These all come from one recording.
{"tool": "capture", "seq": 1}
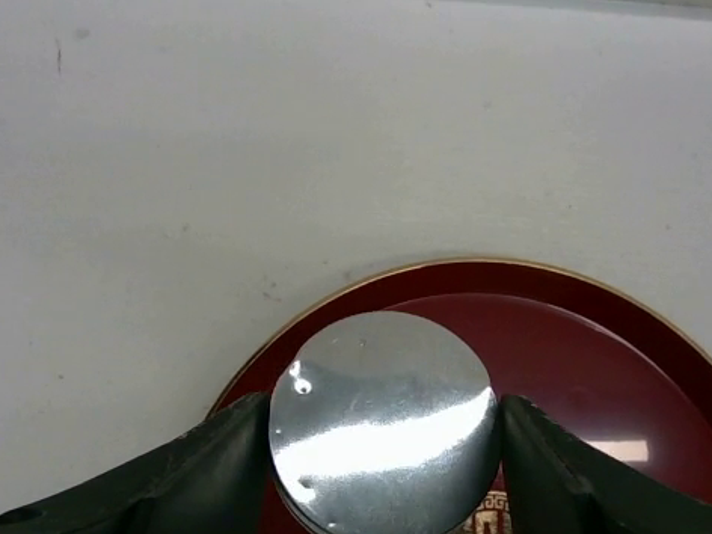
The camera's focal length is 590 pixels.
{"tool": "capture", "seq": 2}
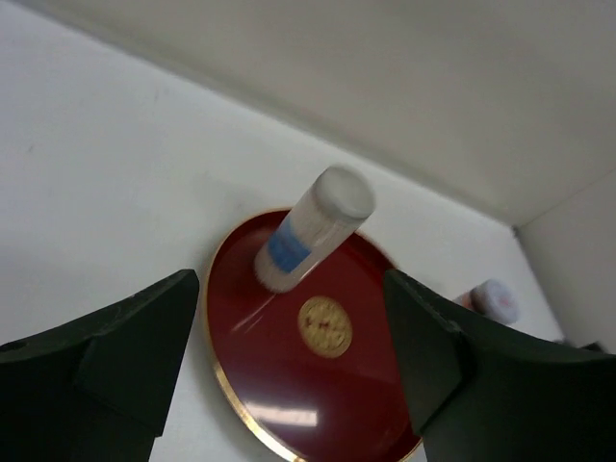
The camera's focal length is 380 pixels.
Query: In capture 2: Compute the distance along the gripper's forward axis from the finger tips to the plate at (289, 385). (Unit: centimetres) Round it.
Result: approx. 4 centimetres
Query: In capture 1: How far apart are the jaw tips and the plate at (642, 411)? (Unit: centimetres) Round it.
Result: approx. 21 centimetres
